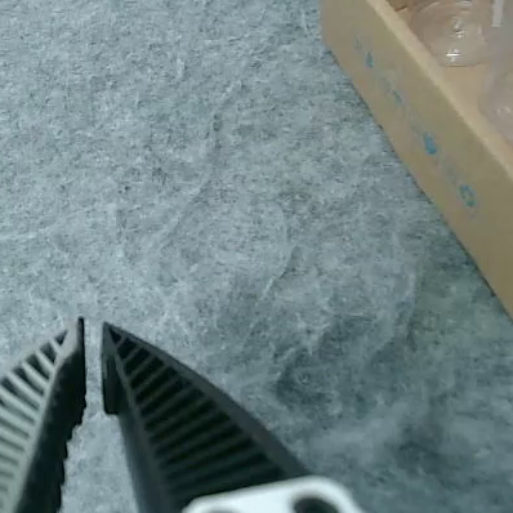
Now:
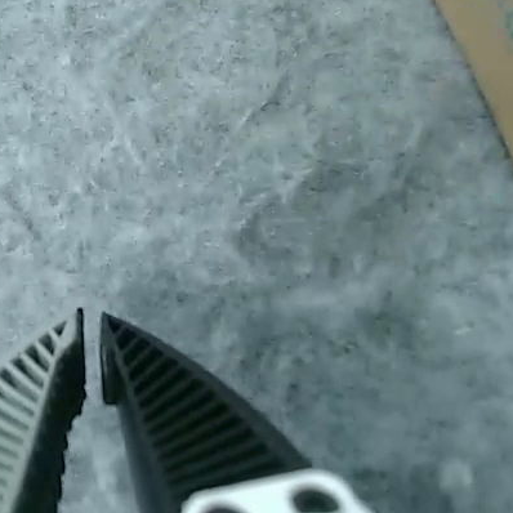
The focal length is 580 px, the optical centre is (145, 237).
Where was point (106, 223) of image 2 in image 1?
hidden
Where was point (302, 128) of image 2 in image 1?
[317, 289]
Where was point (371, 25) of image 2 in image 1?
[361, 197]
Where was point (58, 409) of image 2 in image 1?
on the gripper
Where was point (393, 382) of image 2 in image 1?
[428, 506]
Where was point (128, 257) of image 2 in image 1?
hidden
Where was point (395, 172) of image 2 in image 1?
[399, 318]
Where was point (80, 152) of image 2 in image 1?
[139, 328]
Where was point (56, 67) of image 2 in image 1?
[114, 261]
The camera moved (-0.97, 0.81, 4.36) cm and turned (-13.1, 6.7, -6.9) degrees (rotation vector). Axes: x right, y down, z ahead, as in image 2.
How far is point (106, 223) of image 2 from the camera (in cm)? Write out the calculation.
Same point in image 1: hidden, so can't triangulate
Depth by eye: about 17.5 cm
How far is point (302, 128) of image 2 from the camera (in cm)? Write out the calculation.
Same point in image 1: (317, 289)
Lens distortion: small
Without the rotation = (317, 289) rotated by (13.1, -6.7, 6.9) degrees = (246, 172)
Parallax in x = 246 - 302 = -56 px
Pixels from centre = 246 - 145 = 101 px
Depth = (focal length * move right - pixels from centre * move ahead) / parallax = (580 * (-0.97) - 101 * 4.36) / (-56) = (-562.6 - 440.36) / (-56) = -1002.96 / (-56) = 17.9 cm
